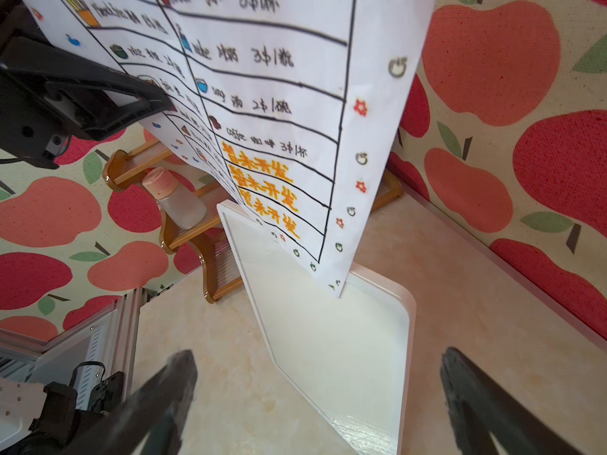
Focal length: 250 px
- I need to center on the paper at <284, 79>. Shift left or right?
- Left for the paper at <284, 79>.
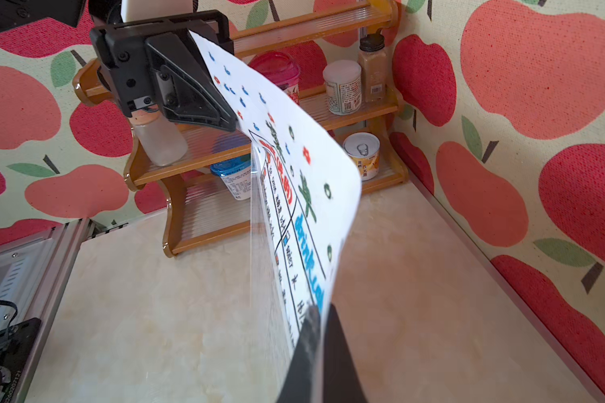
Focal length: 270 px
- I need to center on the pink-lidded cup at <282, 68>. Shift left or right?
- Left for the pink-lidded cup at <282, 68>.
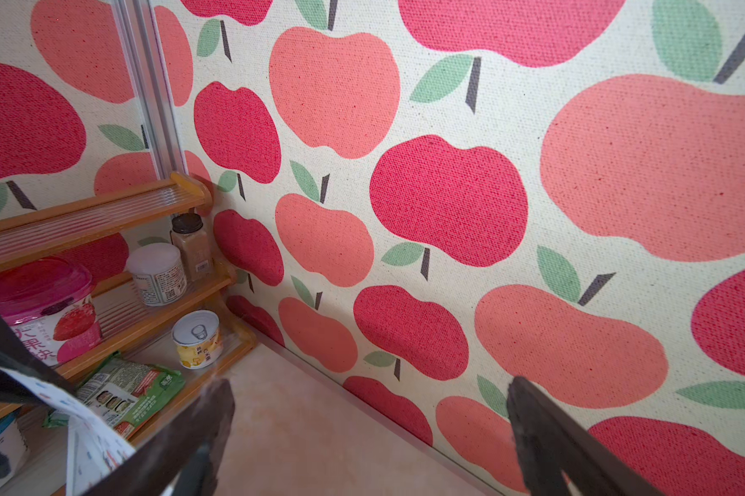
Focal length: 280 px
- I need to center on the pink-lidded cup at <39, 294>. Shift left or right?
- Left for the pink-lidded cup at <39, 294>.
